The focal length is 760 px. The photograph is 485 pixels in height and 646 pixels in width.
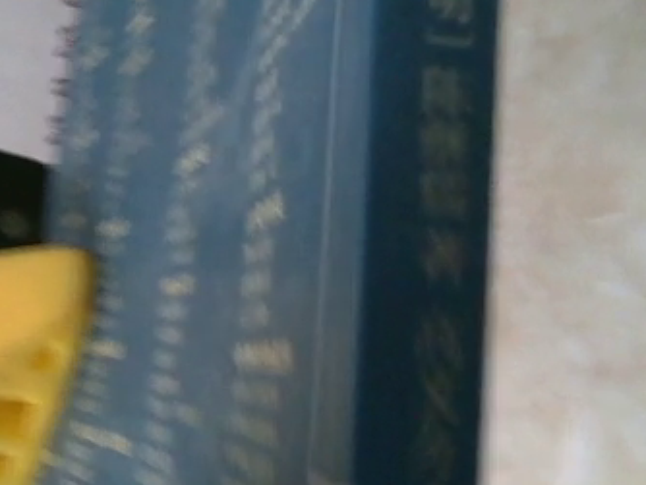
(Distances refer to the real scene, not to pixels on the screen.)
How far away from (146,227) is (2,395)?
1.81 inches

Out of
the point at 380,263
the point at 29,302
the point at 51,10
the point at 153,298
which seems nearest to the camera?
the point at 380,263

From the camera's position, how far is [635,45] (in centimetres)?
35.4

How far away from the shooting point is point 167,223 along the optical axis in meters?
0.099

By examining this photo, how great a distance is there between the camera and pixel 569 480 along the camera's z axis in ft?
1.116

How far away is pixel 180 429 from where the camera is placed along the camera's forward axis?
0.083 metres

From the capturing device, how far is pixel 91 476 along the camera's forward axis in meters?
0.112

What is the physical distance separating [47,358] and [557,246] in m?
0.296

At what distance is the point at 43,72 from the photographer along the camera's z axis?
20.41 inches

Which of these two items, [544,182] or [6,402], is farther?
[544,182]

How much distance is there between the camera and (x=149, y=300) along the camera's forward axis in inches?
3.96

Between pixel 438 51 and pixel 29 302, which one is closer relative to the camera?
pixel 438 51

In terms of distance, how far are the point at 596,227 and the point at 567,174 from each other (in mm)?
36

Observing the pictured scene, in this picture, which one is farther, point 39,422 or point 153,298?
point 39,422

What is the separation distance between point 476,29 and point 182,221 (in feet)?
0.147

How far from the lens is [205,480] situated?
0.245 ft

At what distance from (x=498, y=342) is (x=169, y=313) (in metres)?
0.337

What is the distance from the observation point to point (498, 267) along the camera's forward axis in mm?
421

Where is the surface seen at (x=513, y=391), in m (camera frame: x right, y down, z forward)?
(0.095, 0.075, 0.389)

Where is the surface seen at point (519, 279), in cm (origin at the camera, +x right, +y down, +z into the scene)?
(9.8, 2.0, 40.0)

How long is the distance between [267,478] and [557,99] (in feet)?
1.195

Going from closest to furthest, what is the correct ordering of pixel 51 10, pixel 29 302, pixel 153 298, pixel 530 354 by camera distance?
pixel 153 298, pixel 29 302, pixel 530 354, pixel 51 10

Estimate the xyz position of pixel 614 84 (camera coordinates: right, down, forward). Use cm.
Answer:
(12.6, -6.8, 36.1)
